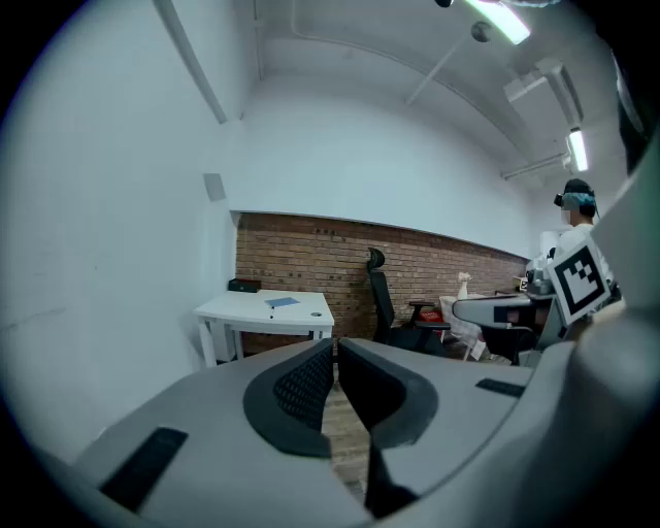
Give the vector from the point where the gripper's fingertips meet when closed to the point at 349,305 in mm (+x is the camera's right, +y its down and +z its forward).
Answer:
(146, 355, 1362)

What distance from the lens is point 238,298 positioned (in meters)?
0.999

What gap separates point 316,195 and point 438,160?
150.2cm

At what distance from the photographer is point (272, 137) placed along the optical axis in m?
1.073

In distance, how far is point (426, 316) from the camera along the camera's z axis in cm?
145.1

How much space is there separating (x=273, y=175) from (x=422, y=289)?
1852 millimetres

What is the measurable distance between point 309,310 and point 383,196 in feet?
3.728

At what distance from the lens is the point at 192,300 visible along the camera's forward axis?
878mm

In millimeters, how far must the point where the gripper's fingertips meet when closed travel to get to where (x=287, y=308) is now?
904

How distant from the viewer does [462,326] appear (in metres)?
1.232

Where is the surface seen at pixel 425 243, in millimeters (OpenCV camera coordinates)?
(1026, -219, 1585)

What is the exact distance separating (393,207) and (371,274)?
666 millimetres

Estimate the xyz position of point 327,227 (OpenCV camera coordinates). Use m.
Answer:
(-0.052, -0.329, 1.393)

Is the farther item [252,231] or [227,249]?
[252,231]

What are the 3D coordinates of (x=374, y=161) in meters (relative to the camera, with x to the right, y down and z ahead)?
(0.382, -0.939, 1.259)

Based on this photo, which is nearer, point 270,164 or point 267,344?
point 270,164

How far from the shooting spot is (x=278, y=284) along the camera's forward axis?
134.6 cm

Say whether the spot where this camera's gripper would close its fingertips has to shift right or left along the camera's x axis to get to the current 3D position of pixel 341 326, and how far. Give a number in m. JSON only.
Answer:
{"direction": "right", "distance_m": 0.078}

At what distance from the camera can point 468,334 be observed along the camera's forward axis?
114.6cm

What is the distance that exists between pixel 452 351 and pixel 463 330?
2.469 ft

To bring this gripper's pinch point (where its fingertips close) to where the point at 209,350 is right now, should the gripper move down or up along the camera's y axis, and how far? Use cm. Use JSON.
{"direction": "down", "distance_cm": 48.5}

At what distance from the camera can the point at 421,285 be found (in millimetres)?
1604

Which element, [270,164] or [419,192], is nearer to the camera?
[270,164]

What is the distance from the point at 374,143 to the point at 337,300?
154.3 centimetres

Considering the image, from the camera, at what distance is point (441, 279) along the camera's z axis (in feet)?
5.440
